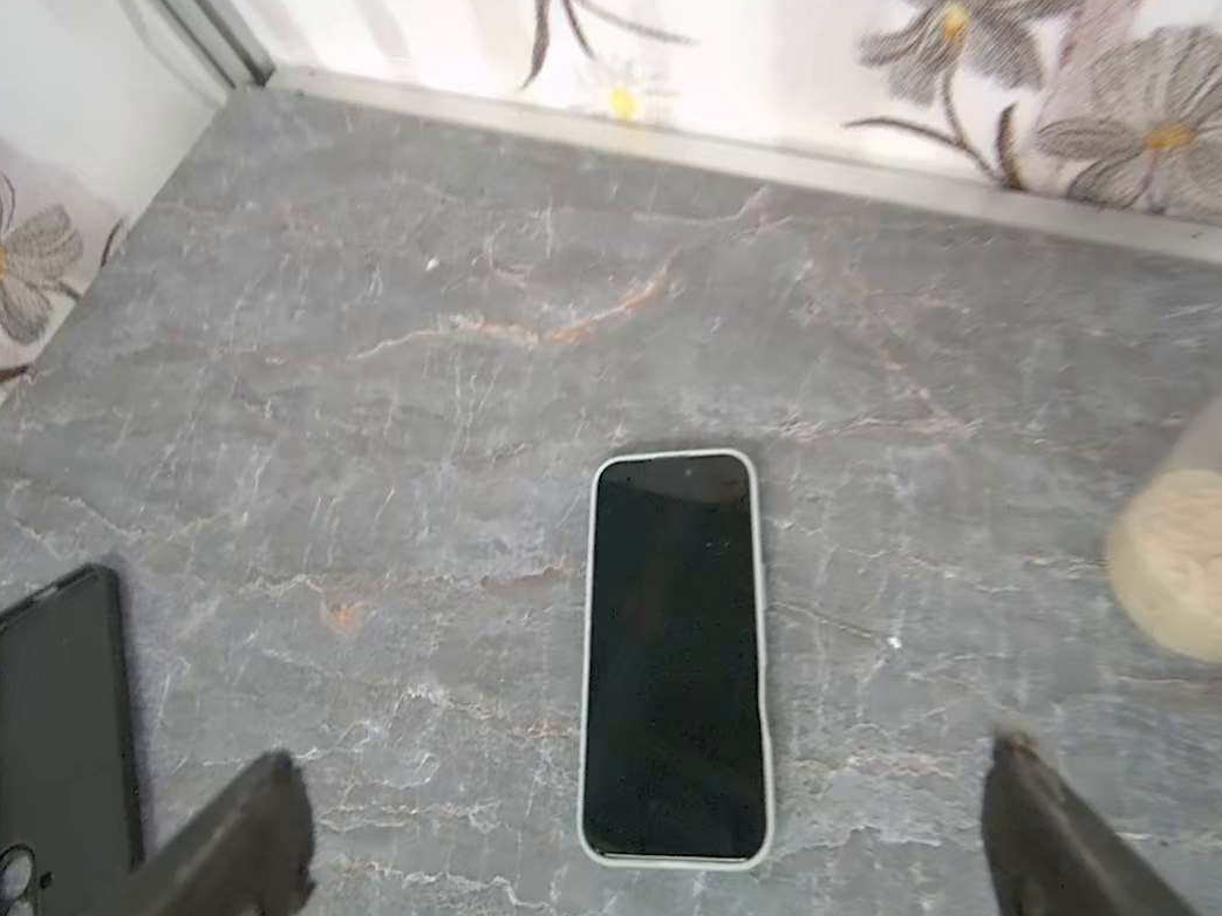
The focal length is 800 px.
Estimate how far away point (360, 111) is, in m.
0.532
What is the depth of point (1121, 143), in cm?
38.1
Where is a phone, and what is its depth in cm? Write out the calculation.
Pixel: (675, 657)
Endpoints: (585, 658), (765, 658)
Apparent size = 765 - 585 = 180 px
True size: about 7.3 cm
Depth = focal length * true size / apparent size = 800 * 7.3 / 180 = 32.4 cm
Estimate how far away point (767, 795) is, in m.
0.291
